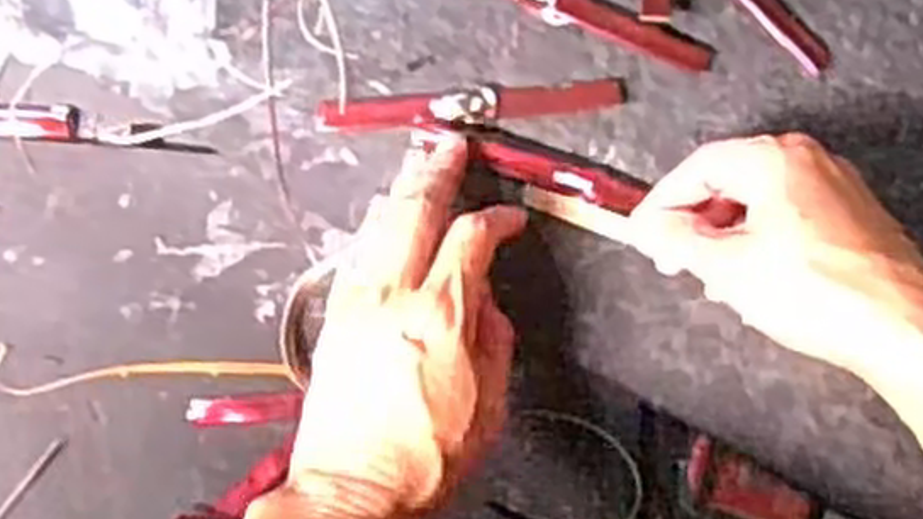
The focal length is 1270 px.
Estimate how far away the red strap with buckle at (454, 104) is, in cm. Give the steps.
Edge pixels: (319, 121), (627, 92)
Real size ≈ 14.0 cm
Apparent size = √((627 - 319)² + (121 - 92)²) = 309 px
Depth = focal length · real size / apparent size = 1270 · 14.0 / 309 = 57.5 cm
